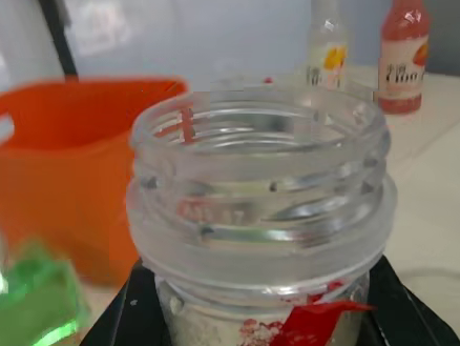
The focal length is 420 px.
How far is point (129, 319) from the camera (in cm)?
6.5
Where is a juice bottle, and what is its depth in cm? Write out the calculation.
Pixel: (406, 22)
Edges: (381, 34), (427, 37)
Span in the image = √((427 - 381)² + (37 - 34)²) = 46 px
True span ≈ 6.1 cm
Depth = focal length · true span / span in the image = 420 · 6.1 / 46 = 55.7 cm
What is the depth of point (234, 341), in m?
0.06
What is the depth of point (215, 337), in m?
0.06
